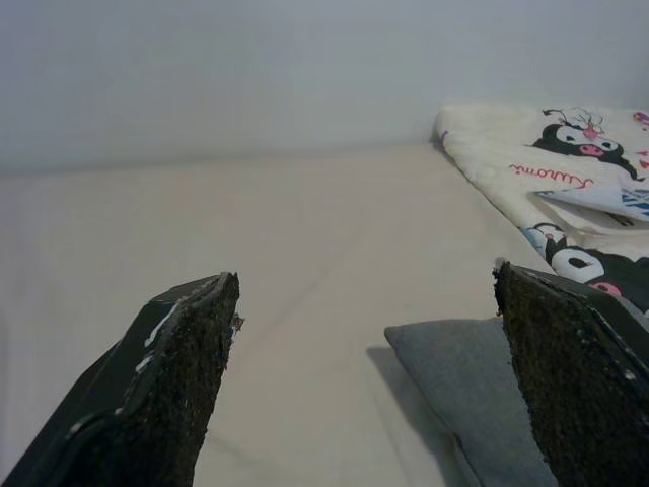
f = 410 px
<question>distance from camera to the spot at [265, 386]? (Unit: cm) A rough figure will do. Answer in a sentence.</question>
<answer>The spot at [265, 386] is at a depth of 43 cm.</answer>
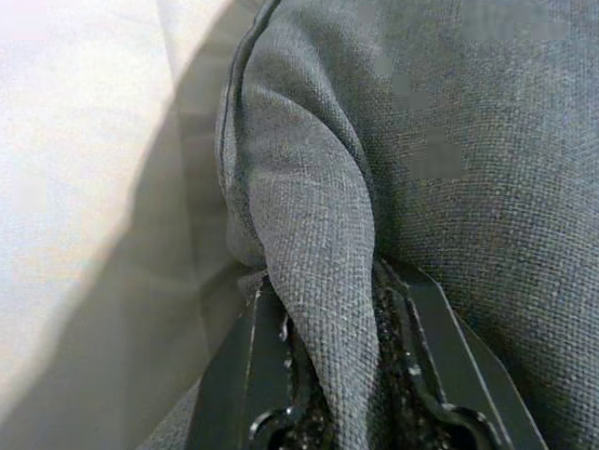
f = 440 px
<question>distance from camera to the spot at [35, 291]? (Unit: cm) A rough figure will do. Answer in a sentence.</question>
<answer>The spot at [35, 291] is at a depth of 13 cm.</answer>
